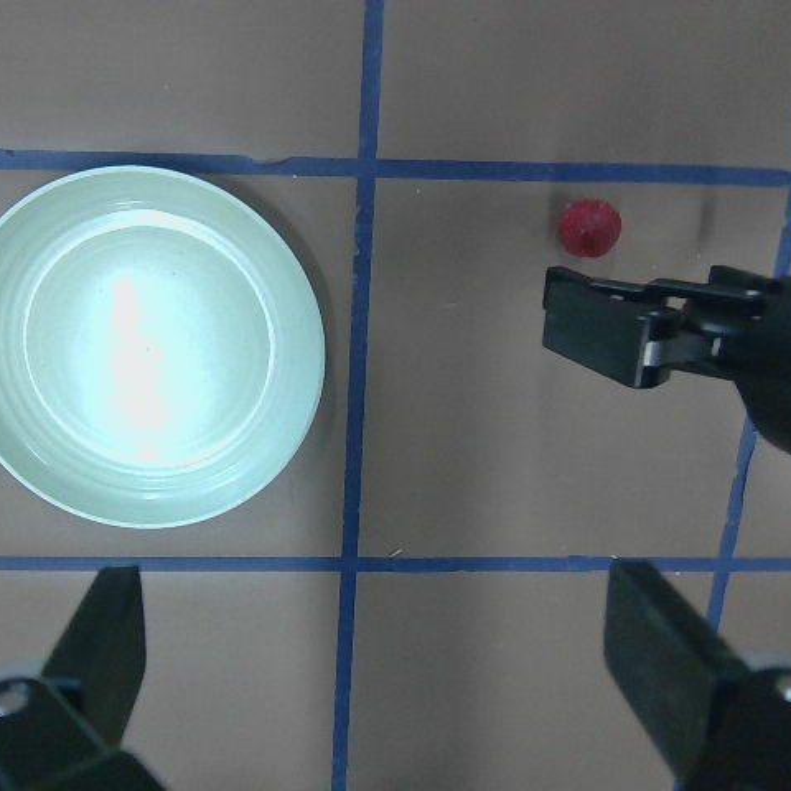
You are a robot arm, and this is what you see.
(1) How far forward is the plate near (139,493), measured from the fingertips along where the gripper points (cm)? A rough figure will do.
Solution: 27
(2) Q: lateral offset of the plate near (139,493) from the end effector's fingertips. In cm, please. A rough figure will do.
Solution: left by 12
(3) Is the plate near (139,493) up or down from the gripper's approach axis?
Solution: down
